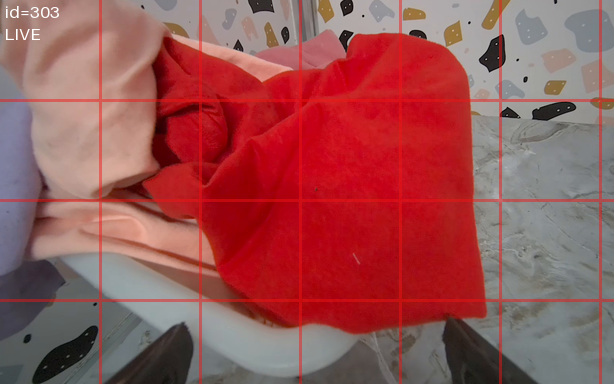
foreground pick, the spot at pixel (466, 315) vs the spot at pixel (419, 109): the spot at pixel (466, 315)
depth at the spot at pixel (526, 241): 22.1 cm
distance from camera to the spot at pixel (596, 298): 17.9 cm
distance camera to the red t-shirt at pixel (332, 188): 10.9 cm
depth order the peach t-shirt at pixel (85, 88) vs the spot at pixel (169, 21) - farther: the spot at pixel (169, 21)
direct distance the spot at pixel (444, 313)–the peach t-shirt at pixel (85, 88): 16.9 cm
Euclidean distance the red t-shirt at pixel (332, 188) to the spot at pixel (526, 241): 22.0 cm
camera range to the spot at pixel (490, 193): 27.0 cm
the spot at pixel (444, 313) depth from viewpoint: 9.6 cm
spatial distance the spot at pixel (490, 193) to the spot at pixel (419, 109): 20.9 cm
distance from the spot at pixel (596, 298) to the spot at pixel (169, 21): 43.3 cm
